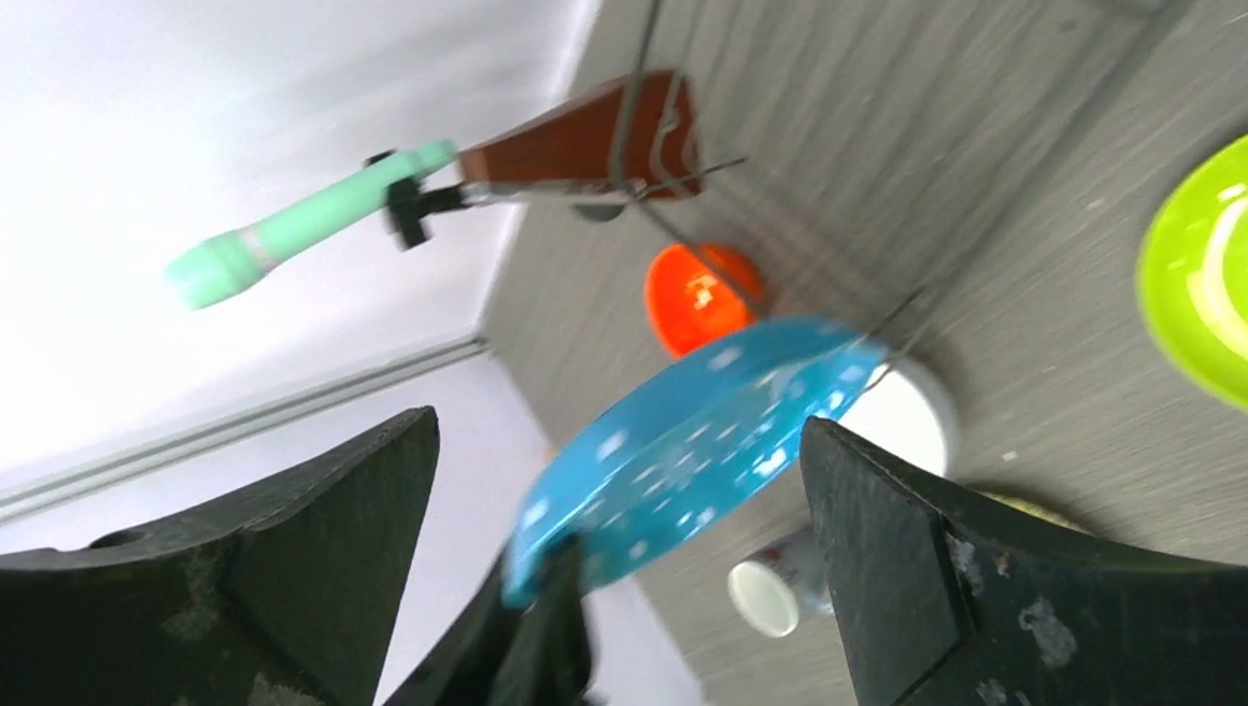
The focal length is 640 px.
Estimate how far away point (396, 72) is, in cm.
56.3
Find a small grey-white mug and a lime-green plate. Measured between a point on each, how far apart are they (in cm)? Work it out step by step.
Small grey-white mug: pixel (777, 587), depth ≈ 52.8 cm
Lime-green plate: pixel (1194, 258), depth ≈ 31.8 cm
Gap in the image plane ≈ 29.1 cm
Depth gap = 52.8 - 31.8 = 21.0 cm
Total distance = √(gap in the image plane² + depth gap²) = √(29.1² + 21.0²) = 35.9 cm
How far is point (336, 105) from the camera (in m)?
0.56
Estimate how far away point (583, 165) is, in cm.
49.6
